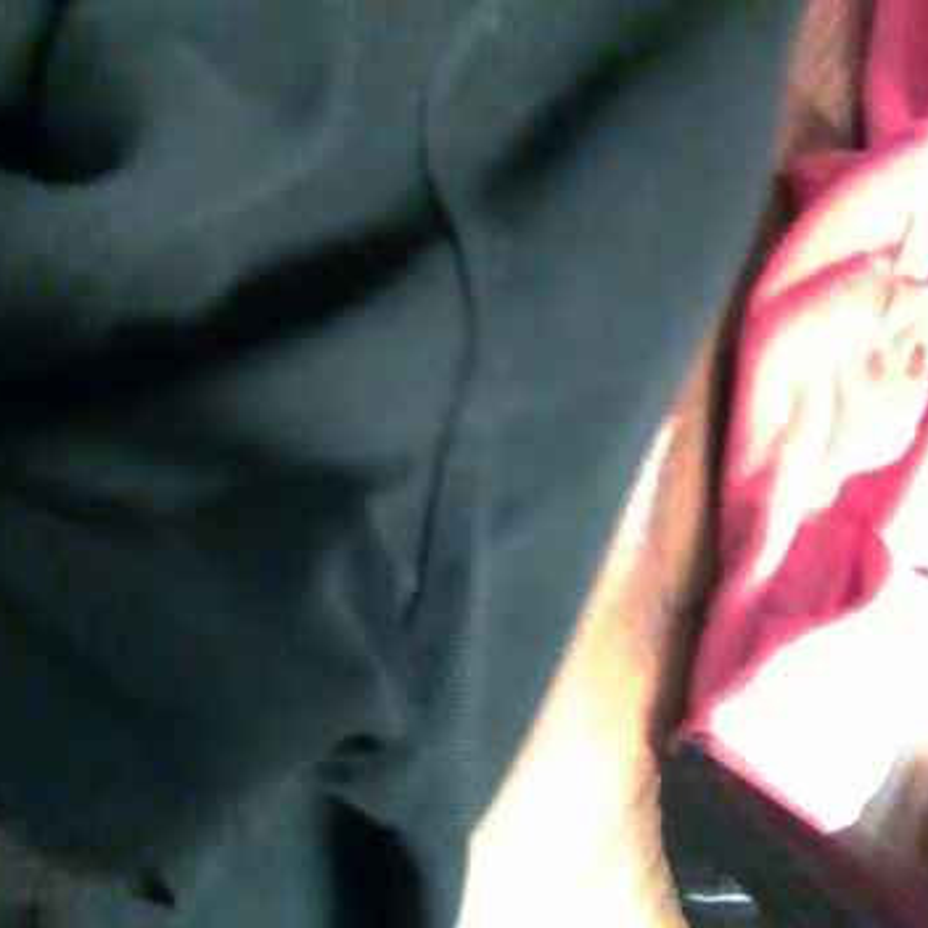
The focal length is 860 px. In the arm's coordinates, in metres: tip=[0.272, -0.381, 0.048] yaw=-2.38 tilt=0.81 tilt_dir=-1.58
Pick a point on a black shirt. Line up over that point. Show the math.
Black shirt: pixel (109, 339)
Spot straight below the gripper: (317, 764)
Error right in the image ≈ -0.022 m
Error up in the image ≈ 0.052 m
Image right, in the arm's axes = (cos(yaw), sin(yaw)) = (cos(-2.38), sin(-2.38)) = (-0.724, -0.690)
Image up, in the arm's axes = (-sin(yaw), cos(yaw)) = (0.690, -0.724)
Move = error right · image right + error up · image up = -0.022 · (-0.724, -0.690) + 0.052 · (0.690, -0.724) = (0.052, -0.022) m
New position = tip + move = (0.272, -0.381) + (0.052, -0.022) = (0.324, -0.403) m
Distance to move = √(0.052² + (-0.022)²) = 0.056 m
Lined up before the move (within 0.02 m)? 0.056 ≥ 0.02, so no
